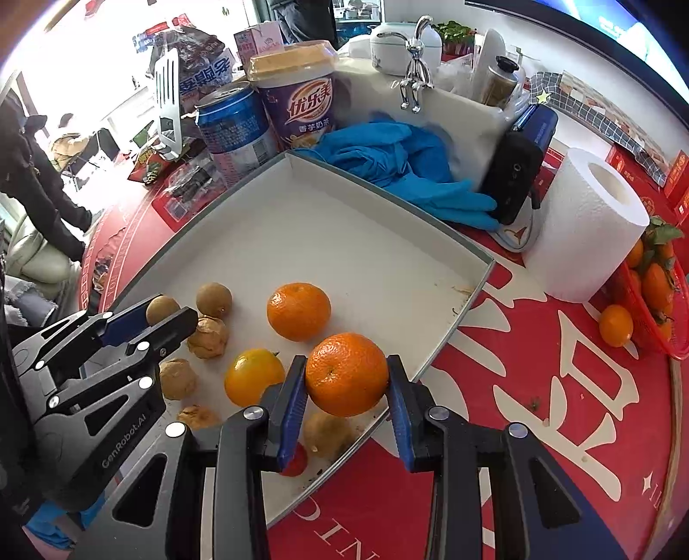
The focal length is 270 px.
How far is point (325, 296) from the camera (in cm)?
15.5
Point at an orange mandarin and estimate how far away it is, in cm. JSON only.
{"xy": [347, 374], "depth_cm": 9.7}
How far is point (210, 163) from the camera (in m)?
0.255
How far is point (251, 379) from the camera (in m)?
0.131
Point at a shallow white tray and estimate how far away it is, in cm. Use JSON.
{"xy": [336, 241], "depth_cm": 20.5}
